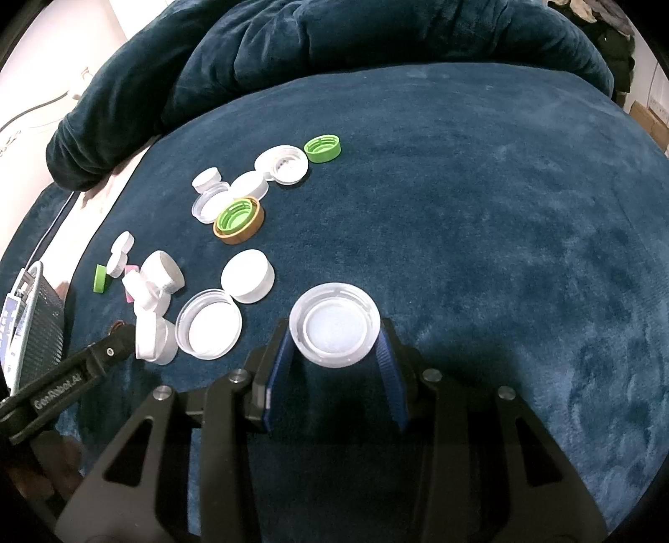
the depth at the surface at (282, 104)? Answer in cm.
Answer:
Around 29.5 centimetres
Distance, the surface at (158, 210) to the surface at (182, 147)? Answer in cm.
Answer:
Around 16.0 centimetres
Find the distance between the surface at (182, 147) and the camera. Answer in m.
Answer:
Around 0.322 metres
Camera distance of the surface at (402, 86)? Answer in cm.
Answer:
Around 24.9 centimetres
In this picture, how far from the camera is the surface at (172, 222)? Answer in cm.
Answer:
Around 21.1 centimetres
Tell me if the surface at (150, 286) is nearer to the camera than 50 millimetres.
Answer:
No
